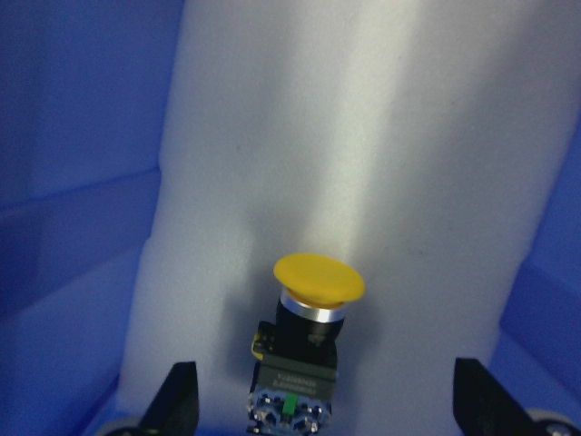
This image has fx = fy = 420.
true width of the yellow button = 4 cm.
